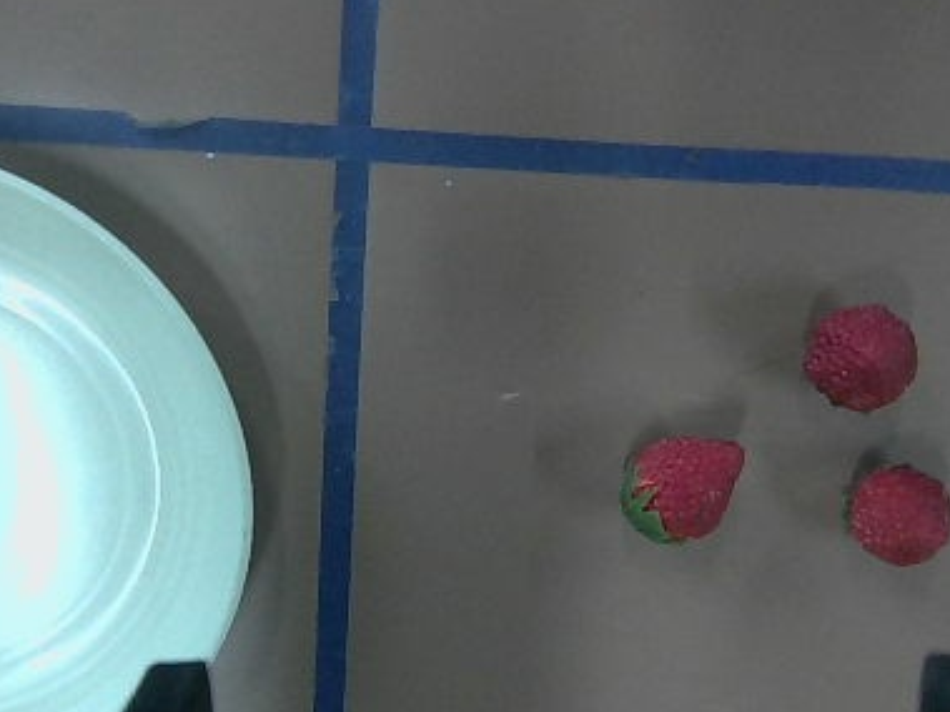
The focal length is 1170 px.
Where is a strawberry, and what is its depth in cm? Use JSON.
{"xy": [685, 475], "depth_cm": 35.0}
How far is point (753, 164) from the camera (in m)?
0.353
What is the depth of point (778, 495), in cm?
38.3
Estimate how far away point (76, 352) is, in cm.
33.9
